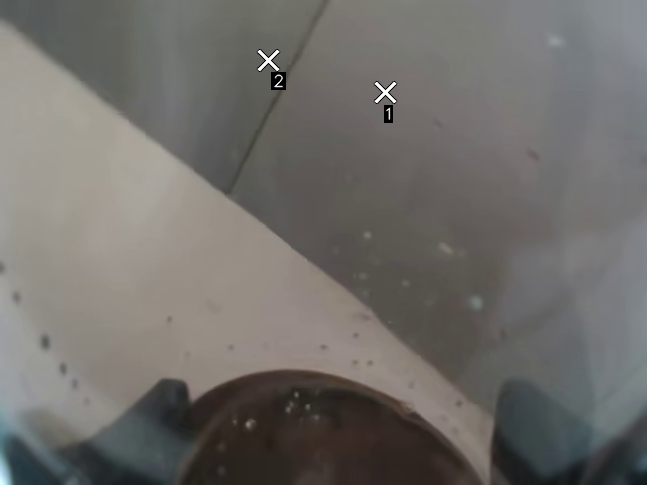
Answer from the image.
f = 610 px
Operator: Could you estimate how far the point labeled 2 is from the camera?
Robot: Estimated at 20.5 inches.
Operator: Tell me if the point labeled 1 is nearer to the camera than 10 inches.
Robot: No.
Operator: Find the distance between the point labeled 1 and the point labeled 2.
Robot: 4.1 inches
